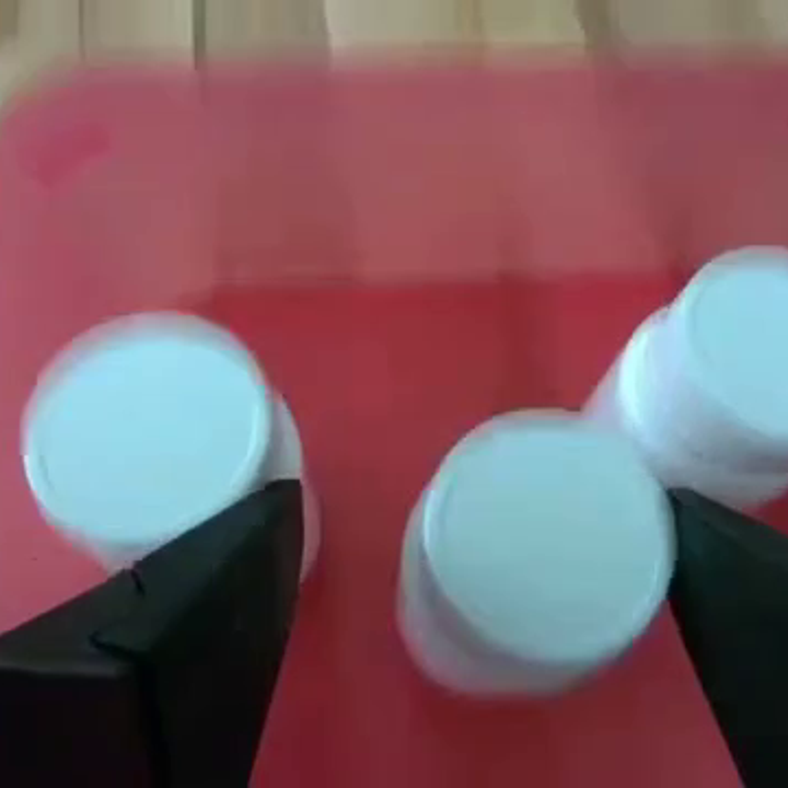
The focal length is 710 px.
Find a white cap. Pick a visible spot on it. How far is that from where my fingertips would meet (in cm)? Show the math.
Where the fingertips would meet: at (492, 524), depth ≈ 11.0 cm
White cap: at (147, 416), depth ≈ 10.5 cm
Ahead = object depth - fingertip depth = 10.5 - 11.0 = -0.5 cm
Right of the fingertips ≈ -5.2 cm
Down from the fingertips ≈ -1.7 cm
Distance = √(ahead² + right² + down²) = √((-0.5)² + (-5.2)² + (-1.7)²) = 5.5 cm
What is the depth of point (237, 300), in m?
0.20
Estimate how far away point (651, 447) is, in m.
0.13
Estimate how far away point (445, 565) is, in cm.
9.6
